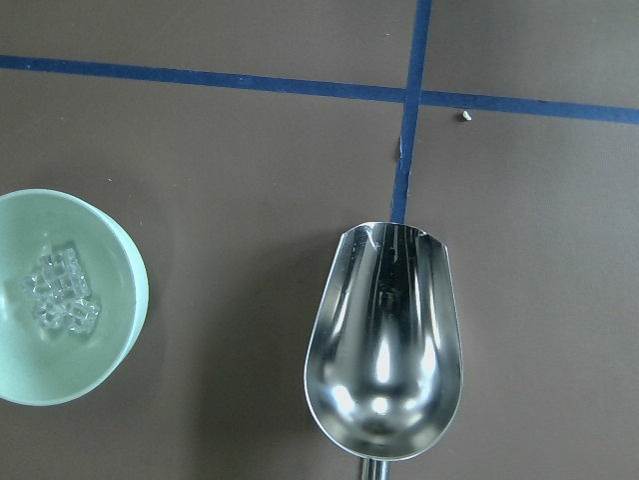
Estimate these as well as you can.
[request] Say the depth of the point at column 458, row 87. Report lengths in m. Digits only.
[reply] 0.320
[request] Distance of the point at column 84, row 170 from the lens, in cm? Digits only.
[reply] 34.5
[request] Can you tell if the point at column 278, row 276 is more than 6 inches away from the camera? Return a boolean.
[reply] True
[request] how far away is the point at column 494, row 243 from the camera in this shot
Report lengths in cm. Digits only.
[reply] 31.8
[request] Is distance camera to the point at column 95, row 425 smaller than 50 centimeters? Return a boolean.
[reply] True
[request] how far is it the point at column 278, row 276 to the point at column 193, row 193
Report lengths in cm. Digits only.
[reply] 8.7
